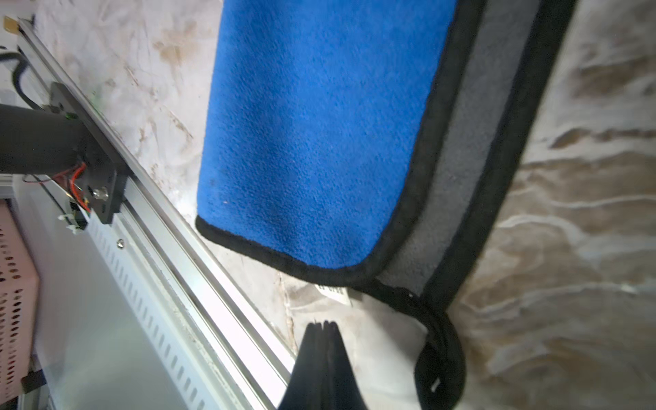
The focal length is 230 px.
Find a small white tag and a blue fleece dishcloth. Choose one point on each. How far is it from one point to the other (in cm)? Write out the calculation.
Small white tag: pixel (338, 294), depth ~ 12.4 cm
Blue fleece dishcloth: pixel (324, 70), depth ~ 11.0 cm
Difference in the image plane ~ 10.5 cm
Depth difference = 12.4 - 11.0 = 1.4 cm
Straight-line distance = sqrt(difference in the image plane**2 + depth difference**2) = sqrt(10.5**2 + 1.4**2) = 10.6 cm
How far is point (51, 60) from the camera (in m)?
0.317
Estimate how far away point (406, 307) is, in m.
0.104
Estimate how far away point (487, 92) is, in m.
0.088
